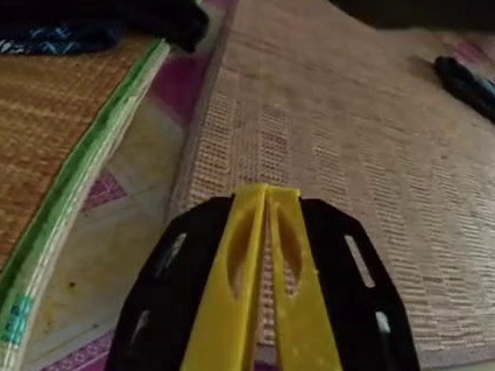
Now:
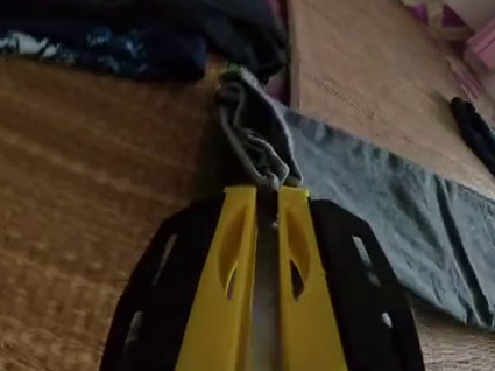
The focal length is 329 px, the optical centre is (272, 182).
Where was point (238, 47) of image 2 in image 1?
[156, 22]
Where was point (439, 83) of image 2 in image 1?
[419, 48]
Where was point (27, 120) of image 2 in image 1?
out of view
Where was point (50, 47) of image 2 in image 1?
[6, 44]
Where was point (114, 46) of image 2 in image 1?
[49, 33]
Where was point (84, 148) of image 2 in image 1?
[24, 96]
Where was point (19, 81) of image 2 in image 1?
out of view
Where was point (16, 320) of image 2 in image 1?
out of view
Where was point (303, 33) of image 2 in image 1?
[244, 15]
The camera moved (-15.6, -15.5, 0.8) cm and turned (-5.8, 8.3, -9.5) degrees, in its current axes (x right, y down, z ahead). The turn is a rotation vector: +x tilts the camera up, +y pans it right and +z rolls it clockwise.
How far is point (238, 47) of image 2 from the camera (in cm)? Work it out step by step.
Same point in image 1: (156, 22)
Lens distortion: too large to triangulate
Estimated depth ≈ 38.9 cm
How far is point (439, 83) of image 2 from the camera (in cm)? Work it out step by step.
Same point in image 1: (419, 48)
Lens distortion: too large to triangulate
Estimated depth ≈ 112.5 cm
